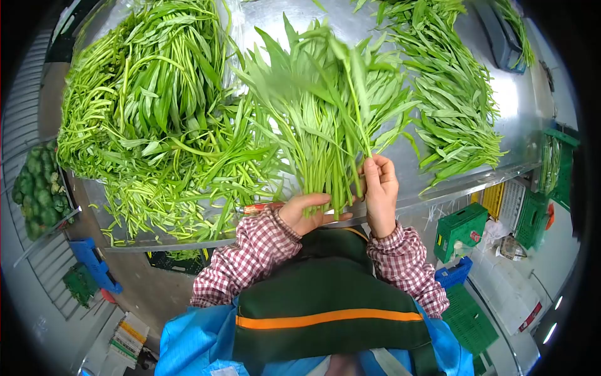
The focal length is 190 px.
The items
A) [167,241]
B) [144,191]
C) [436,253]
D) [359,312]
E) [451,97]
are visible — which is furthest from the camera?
[436,253]

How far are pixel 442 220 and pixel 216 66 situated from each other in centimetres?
186.6

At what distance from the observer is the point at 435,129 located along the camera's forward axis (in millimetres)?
347

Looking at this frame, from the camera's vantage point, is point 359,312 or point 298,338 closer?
point 298,338

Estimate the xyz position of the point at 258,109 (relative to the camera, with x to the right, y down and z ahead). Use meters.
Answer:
(-0.062, -0.170, 0.362)

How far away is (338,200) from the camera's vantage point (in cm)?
31.1

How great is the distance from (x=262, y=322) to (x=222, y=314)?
71mm

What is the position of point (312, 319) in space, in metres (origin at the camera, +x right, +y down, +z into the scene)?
(0.025, 0.133, 0.172)

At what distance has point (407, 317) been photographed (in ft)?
0.540

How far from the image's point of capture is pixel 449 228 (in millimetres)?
1231

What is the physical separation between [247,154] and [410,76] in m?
0.427

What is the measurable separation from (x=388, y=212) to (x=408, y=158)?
0.751ft

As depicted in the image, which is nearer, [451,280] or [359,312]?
[359,312]

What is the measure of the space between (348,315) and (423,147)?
441mm

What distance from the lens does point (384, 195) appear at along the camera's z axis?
0.271 meters

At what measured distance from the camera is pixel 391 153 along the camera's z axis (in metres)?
0.404

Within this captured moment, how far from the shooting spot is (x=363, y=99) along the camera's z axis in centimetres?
26.1

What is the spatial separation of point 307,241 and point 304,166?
0.501 feet

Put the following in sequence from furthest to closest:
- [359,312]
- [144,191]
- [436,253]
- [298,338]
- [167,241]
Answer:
[436,253]
[167,241]
[144,191]
[359,312]
[298,338]

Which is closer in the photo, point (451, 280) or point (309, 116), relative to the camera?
point (309, 116)

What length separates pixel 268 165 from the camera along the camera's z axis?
402 mm

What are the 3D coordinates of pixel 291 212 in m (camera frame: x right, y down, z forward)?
(0.003, 0.030, 0.303)

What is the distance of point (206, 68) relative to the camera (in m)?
0.245
